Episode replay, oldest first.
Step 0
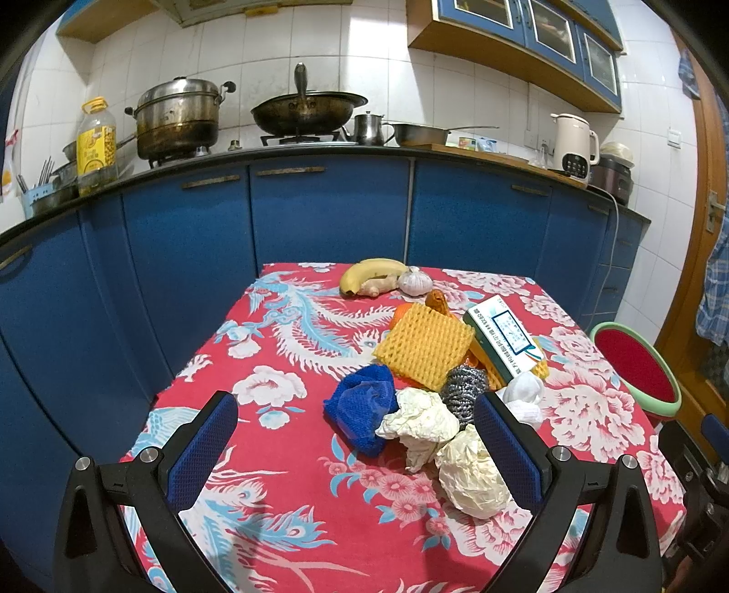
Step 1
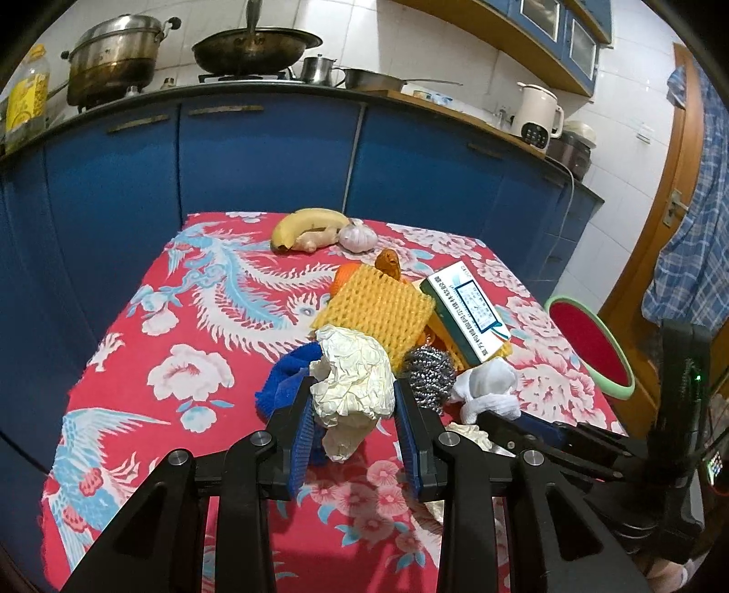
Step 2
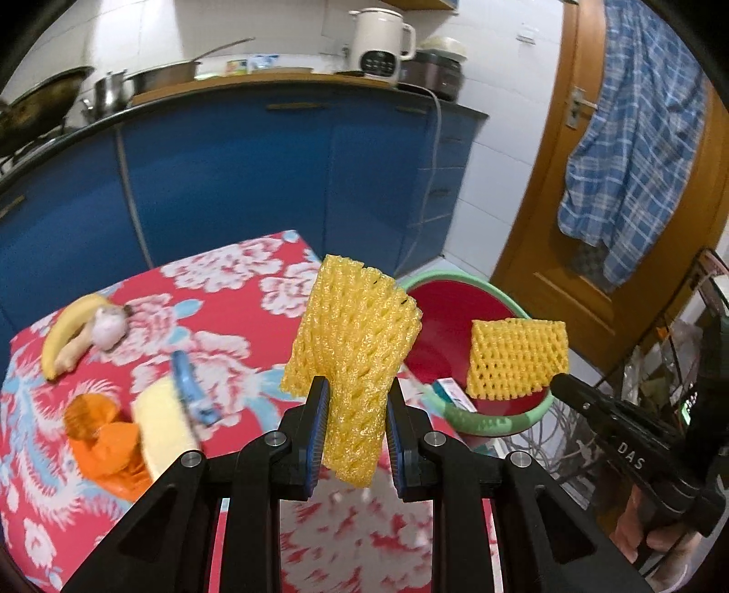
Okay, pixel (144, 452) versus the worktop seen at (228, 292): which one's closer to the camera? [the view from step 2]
Pixel (144, 452) sits closer.
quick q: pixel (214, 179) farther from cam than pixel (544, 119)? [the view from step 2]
nope
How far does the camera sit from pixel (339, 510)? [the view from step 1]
About 140 millimetres from the camera.
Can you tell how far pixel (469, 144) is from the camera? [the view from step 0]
About 953 millimetres.
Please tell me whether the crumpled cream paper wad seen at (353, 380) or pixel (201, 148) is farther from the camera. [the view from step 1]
Farther: pixel (201, 148)
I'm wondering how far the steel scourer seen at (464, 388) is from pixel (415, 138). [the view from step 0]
It comes to 851 millimetres.
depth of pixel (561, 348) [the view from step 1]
Its depth is about 310 millimetres.
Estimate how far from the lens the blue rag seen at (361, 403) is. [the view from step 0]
212 millimetres or so.
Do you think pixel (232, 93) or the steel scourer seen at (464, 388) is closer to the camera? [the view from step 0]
Going with the steel scourer seen at (464, 388).
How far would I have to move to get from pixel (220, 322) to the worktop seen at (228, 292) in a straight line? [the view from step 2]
Approximately 50 millimetres.
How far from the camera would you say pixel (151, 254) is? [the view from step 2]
Close to 449 millimetres.
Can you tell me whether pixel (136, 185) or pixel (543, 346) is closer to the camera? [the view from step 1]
That would be pixel (543, 346).
